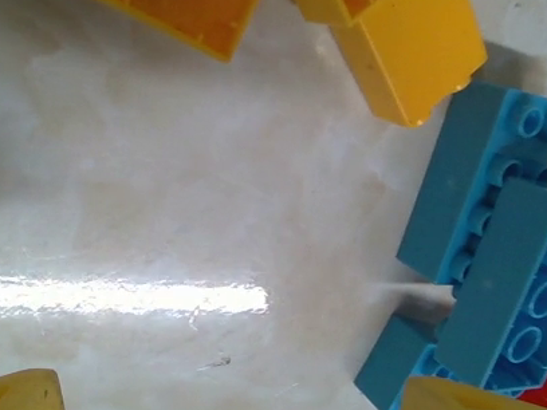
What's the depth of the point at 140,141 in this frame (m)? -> 0.129
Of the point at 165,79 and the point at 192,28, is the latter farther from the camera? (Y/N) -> N.
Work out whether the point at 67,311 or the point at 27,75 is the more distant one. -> point at 67,311
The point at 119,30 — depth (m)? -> 0.117
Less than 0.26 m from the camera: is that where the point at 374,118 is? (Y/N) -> Y.
